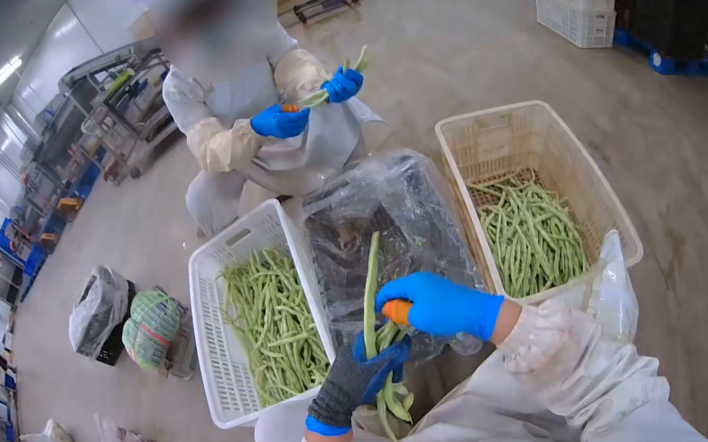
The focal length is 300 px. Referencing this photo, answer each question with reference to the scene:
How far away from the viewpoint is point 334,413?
11.24 inches

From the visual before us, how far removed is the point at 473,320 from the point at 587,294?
0.26m

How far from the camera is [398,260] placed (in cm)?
89.9

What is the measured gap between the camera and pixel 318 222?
0.87 m

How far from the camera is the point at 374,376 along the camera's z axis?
11.86 inches

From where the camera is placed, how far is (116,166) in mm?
3000

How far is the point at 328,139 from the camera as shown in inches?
38.26

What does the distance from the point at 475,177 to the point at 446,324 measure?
92.4cm

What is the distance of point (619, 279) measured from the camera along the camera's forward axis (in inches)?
12.80

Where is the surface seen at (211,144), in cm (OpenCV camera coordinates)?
(-40.9, -22.5, 77.0)

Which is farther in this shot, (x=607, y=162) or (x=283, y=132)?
(x=607, y=162)

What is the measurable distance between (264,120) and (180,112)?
1.030ft

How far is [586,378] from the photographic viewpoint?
190 mm

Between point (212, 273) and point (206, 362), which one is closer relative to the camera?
point (206, 362)

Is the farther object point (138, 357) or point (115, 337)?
point (115, 337)

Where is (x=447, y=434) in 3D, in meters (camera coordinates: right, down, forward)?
(0.119, 0.276, 0.302)

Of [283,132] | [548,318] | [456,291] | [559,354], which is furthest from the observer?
[283,132]

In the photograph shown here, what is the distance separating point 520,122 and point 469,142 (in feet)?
0.67

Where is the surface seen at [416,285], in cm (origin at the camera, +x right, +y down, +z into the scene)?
(6.8, 7.1, 32.0)

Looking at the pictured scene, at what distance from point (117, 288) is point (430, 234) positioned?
1.75 metres

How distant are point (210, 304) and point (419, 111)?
139.7 centimetres

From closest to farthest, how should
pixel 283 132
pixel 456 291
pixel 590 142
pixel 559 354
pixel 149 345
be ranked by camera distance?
pixel 559 354 < pixel 456 291 < pixel 283 132 < pixel 149 345 < pixel 590 142

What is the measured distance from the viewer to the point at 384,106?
1641mm
